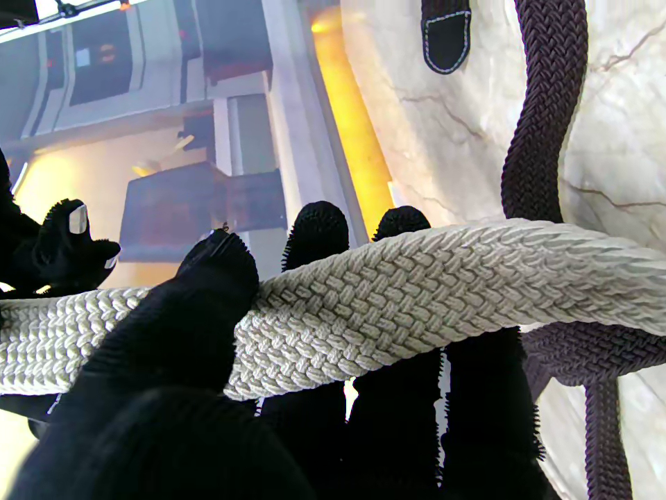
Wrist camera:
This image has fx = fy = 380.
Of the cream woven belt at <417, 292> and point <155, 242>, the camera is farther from point <155, 242>.
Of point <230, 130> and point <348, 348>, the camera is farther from point <230, 130>.
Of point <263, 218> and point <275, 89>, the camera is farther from point <275, 89>.
